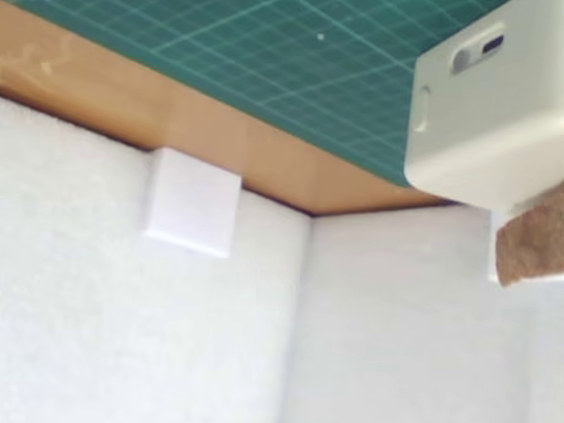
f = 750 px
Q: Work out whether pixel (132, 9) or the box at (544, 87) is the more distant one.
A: Pixel (132, 9)
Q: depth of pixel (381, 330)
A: About 55.8 cm
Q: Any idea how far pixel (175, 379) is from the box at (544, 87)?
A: About 36.1 cm
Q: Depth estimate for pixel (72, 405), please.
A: About 48.5 cm
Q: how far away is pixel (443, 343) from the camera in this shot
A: About 51.9 cm
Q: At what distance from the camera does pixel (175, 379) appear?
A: About 53.7 cm
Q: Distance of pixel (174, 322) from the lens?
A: About 54.1 cm
